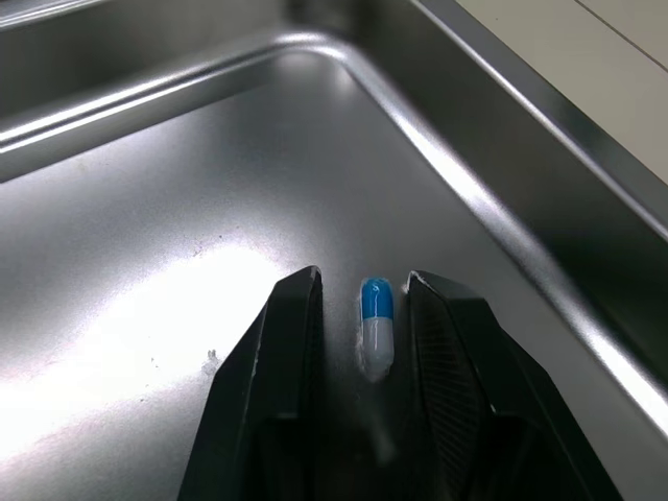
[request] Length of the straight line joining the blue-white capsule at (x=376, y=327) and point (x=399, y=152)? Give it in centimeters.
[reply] 5.8 centimeters
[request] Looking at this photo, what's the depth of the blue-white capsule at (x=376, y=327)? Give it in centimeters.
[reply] 9.7 centimeters
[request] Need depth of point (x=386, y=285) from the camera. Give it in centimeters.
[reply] 10.3 centimeters
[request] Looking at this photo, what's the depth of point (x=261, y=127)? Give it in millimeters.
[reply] 129 millimeters
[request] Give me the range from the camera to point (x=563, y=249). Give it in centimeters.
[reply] 10.5 centimeters
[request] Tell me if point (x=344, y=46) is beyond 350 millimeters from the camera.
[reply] no
